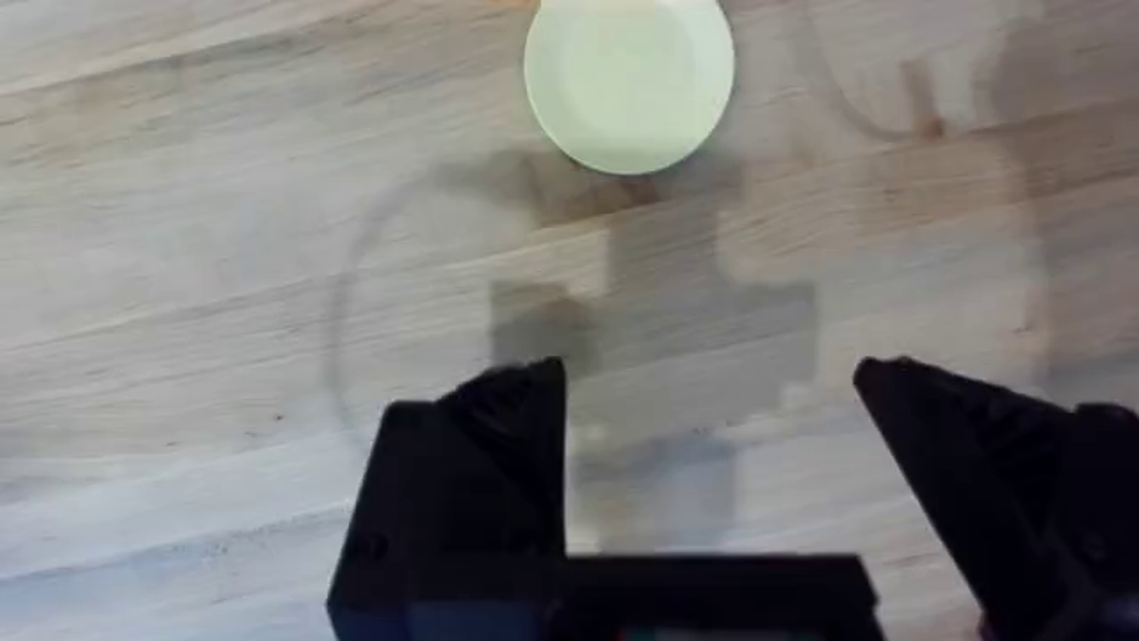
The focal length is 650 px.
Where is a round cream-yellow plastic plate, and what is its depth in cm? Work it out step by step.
Pixel: (627, 81)
Edges: (525, 88), (732, 88)
Span in pixels = 732 - 525 = 207 px
True span ≈ 11.4 cm
Depth = focal length · true span / span in pixels = 650 · 11.4 / 207 = 35.8 cm
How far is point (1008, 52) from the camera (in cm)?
36.2
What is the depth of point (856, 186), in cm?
37.2
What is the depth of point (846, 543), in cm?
40.3
